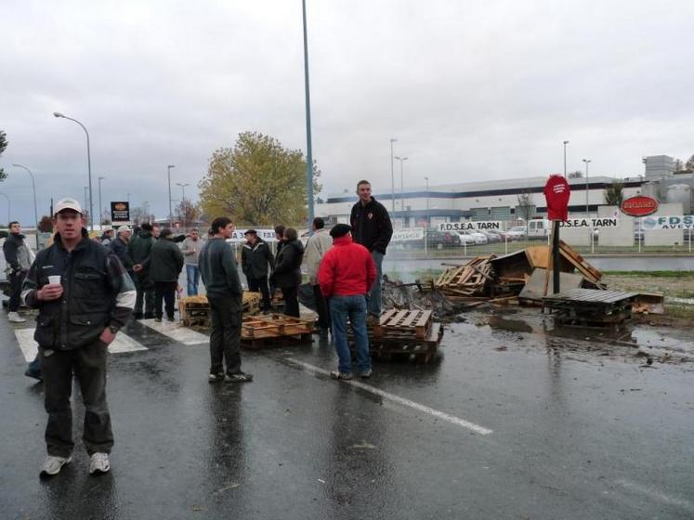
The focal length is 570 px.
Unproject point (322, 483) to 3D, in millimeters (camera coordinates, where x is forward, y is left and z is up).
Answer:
(3957, 168, -1557)

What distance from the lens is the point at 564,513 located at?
349 centimetres

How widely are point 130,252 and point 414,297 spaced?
19.0 ft

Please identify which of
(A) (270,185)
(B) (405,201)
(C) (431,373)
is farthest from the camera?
(B) (405,201)

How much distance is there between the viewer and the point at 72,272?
407cm

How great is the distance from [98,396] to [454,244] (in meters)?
33.4

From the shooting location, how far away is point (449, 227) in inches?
1427

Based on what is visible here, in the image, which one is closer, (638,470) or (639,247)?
(638,470)

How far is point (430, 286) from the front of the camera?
11.6 meters

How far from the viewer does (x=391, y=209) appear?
212 ft

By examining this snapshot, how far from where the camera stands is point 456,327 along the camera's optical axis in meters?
9.99

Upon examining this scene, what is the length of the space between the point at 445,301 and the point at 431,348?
4339 mm

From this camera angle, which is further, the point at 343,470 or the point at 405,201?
the point at 405,201

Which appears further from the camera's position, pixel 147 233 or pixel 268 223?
pixel 268 223

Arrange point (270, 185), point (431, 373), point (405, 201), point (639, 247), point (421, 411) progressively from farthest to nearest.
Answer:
point (405, 201), point (270, 185), point (639, 247), point (431, 373), point (421, 411)

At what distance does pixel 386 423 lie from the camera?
5.11m

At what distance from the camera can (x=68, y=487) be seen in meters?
3.95

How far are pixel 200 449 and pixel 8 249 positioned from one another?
880cm

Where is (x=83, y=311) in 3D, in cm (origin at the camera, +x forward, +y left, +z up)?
(405, 188, -37)

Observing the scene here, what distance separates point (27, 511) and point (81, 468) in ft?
2.13

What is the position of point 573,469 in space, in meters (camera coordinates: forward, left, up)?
(4.11, -1.64, -1.51)

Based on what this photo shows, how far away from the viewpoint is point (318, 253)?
357 inches

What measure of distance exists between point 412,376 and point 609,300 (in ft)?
14.8
